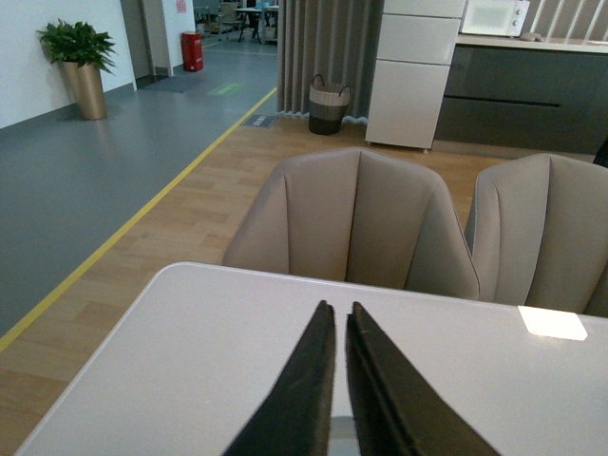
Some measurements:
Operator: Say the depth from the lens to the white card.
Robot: 61.9 cm.
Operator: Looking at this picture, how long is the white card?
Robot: 9.8 cm.
